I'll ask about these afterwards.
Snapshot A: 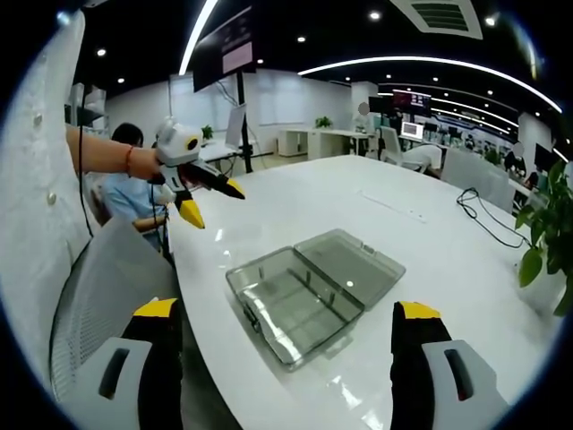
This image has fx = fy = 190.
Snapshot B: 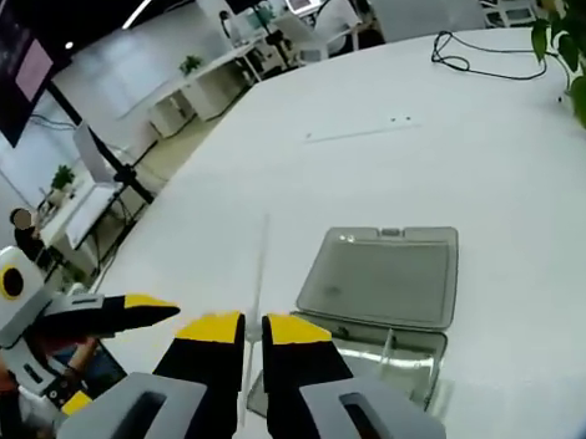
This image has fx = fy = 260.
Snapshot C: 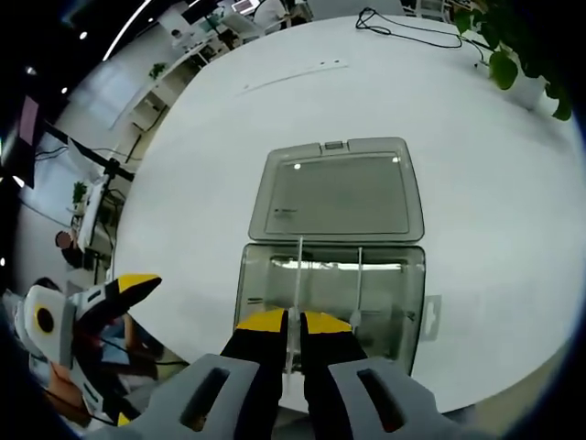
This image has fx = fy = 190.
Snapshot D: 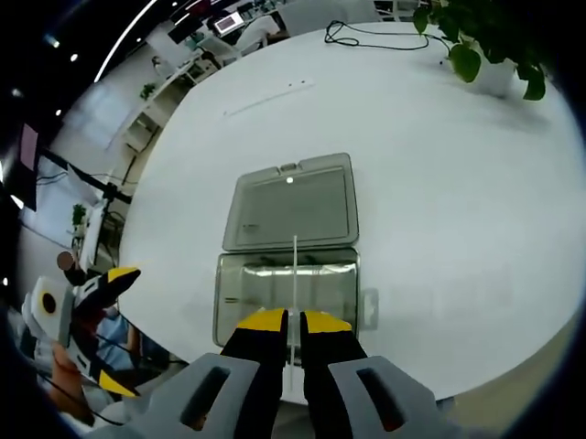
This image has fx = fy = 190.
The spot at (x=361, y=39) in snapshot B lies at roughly 1653 mm from the camera.
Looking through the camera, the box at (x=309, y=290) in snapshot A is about 275 mm away.
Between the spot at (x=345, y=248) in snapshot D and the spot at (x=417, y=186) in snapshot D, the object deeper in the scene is the spot at (x=417, y=186) in snapshot D.
